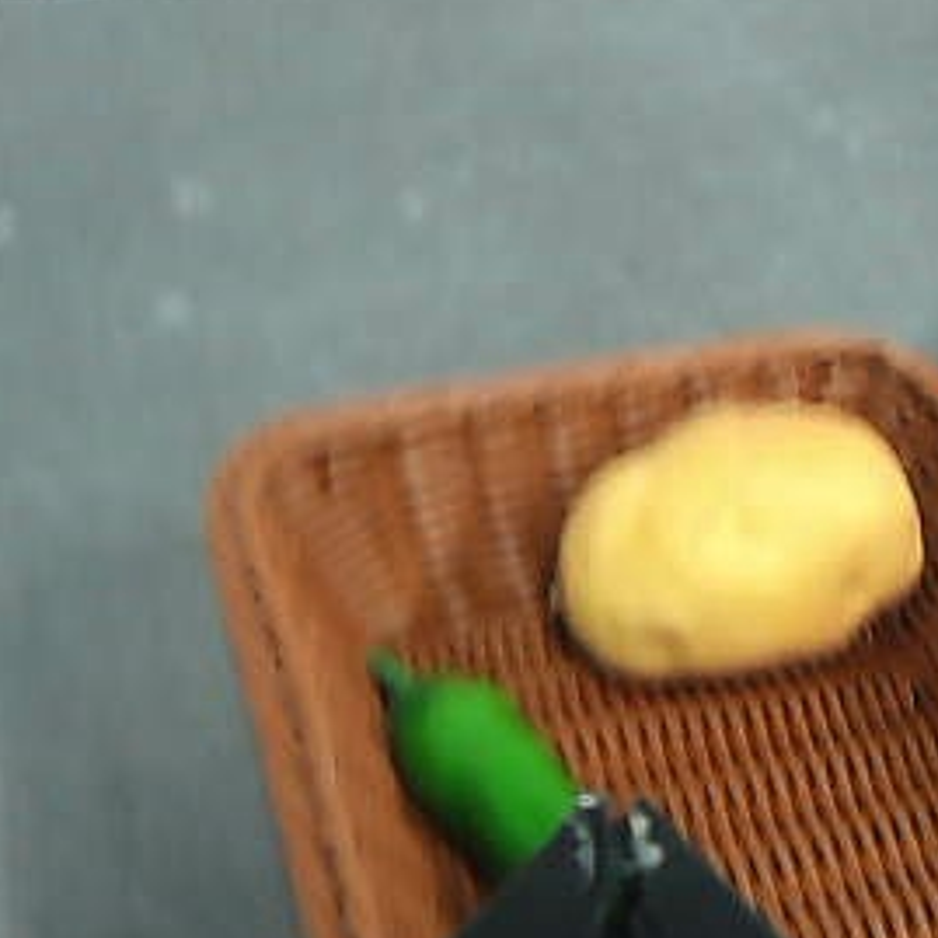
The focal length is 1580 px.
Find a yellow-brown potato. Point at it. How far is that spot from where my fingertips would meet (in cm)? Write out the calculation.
Where the fingertips would meet: pixel (614, 855), depth ≈ 13.3 cm
Yellow-brown potato: pixel (740, 542), depth ≈ 36.4 cm
Ahead = object depth - fingertip depth = 36.4 - 13.3 = 23.1 cm
Right of the fingertips ≈ 2.9 cm
Down from the fingertips ≈ -2.5 cm
Straight-line distance = √(ahead² + right² + down²) = √(23.1² + 2.9² + (-2.5)²) = 23.4 cm
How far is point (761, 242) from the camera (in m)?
0.584
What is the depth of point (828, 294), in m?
0.560
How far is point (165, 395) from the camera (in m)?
0.497
